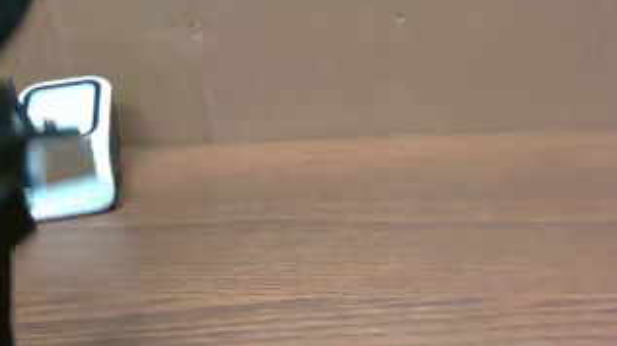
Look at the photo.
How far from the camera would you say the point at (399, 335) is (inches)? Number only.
14.8
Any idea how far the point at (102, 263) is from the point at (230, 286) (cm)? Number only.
10.8
